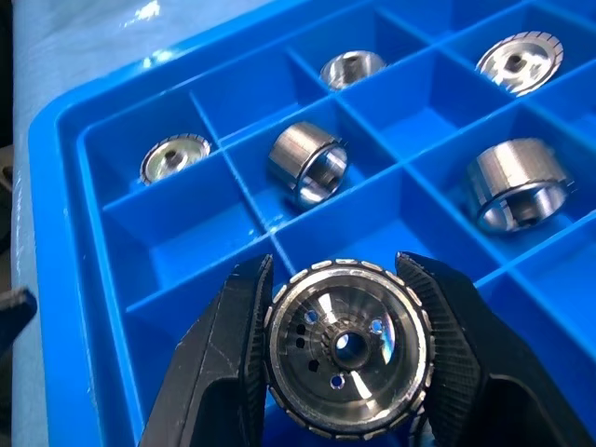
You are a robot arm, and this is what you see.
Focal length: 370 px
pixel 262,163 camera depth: 16.3 centimeters.
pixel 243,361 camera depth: 6.2 centimeters.
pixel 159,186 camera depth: 14.5 centimeters.
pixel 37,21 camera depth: 36.3 centimeters.
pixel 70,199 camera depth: 13.3 centimeters.
